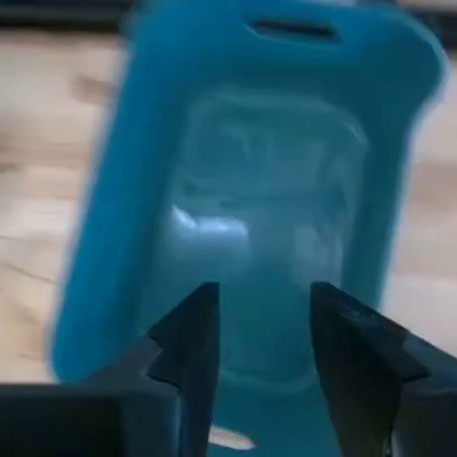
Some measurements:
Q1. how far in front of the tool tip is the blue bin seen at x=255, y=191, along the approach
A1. 14.9 centimetres.

